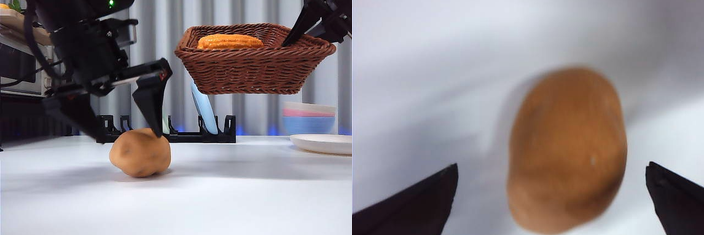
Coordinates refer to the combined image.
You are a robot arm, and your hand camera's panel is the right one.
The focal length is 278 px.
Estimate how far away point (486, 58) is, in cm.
19.3
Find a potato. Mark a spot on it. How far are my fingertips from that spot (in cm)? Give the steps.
Where the fingertips would meet: pixel (553, 172), depth: about 13.3 cm
Potato: pixel (567, 149), depth: about 14.1 cm
Ahead = object depth - fingertip depth = 14.1 - 13.3 = 0.8 cm
Right of the fingertips: about 0.7 cm
Down from the fingertips: about -1.0 cm
Distance = sqrt(ahead^2 + right^2 + down^2) = sqrt(0.8^2 + 0.7^2 + (-1.0)^2) = 1.5 cm
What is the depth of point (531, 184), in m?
0.14
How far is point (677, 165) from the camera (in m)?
0.19
